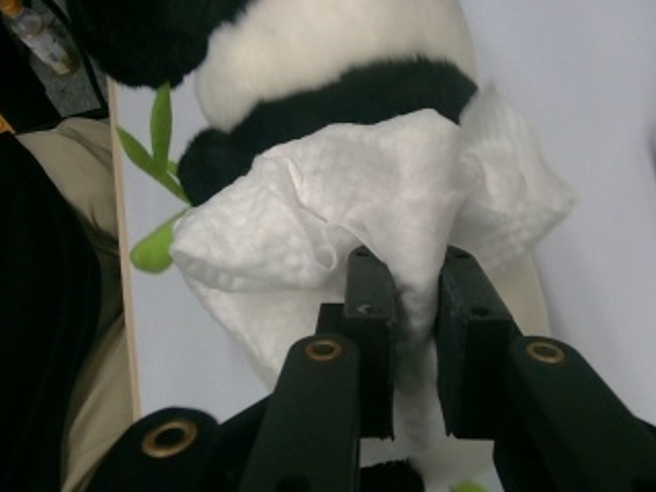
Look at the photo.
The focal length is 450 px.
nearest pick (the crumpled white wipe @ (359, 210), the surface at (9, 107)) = crumpled white wipe @ (359, 210)
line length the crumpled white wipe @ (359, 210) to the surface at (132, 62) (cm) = 12
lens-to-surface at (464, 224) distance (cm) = 10
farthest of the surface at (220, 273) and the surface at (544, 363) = surface at (220, 273)
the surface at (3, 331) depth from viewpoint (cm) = 32
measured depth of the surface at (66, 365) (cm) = 34
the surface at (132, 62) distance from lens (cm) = 16
